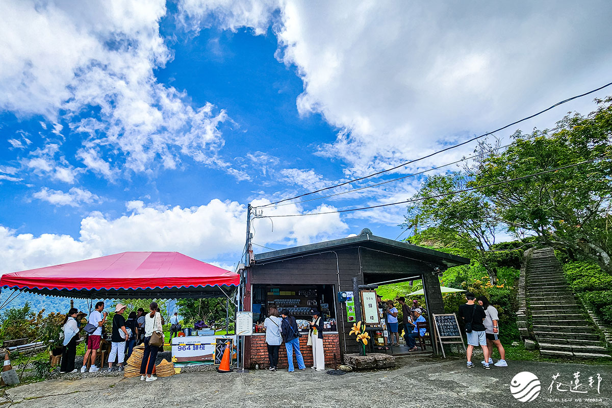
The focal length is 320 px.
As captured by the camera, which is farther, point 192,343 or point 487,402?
point 192,343

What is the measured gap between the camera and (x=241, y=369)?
8.36 m

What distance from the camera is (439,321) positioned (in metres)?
9.93

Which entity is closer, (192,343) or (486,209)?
(192,343)

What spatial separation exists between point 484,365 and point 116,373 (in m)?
9.05

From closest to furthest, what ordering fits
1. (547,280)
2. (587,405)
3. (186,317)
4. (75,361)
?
(587,405) < (75,361) < (547,280) < (186,317)

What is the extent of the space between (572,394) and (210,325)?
34.0ft

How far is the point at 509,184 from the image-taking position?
1113 cm

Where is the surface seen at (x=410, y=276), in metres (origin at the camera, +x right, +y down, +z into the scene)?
(3.84, 2.67, 11.61)

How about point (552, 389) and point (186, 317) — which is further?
point (186, 317)

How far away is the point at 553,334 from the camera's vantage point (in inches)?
395

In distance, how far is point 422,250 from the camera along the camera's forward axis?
10.3 meters

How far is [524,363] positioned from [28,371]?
1276 centimetres

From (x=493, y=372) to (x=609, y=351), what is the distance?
4.23 m

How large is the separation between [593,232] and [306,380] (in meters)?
10.6

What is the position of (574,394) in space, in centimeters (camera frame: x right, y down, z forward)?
(458, 327, 540)

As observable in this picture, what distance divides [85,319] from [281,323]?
6575 millimetres

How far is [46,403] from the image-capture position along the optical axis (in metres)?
5.60

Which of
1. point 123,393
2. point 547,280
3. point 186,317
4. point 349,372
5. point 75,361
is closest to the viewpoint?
point 123,393

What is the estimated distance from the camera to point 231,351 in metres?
8.70

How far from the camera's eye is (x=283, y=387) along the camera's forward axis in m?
6.41

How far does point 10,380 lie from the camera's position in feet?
22.6

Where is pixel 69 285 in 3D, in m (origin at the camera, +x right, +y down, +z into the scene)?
(-5.86, 2.03, 7.83)
